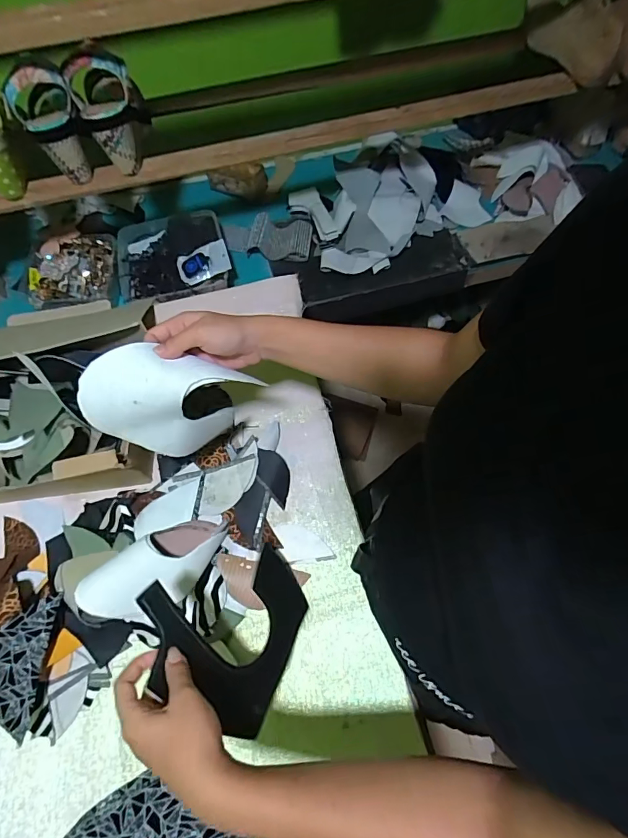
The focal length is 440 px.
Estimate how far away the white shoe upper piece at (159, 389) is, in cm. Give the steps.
Edges: (83, 371), (232, 426)
Physical span ≈ 16.2 cm
Apparent span = √((232 - 83)² + (426 - 371)²) = 159 px
Depth = focal length × physical span / apparent span = 440 × 16.2 / 159 = 44.8 cm
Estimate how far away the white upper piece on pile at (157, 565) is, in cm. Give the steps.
Edges: (92, 618), (225, 524)
Physical span ≈ 18.7 cm
Apparent span = √((225 - 92)² + (618 - 524)²) = 163 px
Depth = focal length × physical span / apparent span = 440 × 18.7 / 163 = 50.5 cm
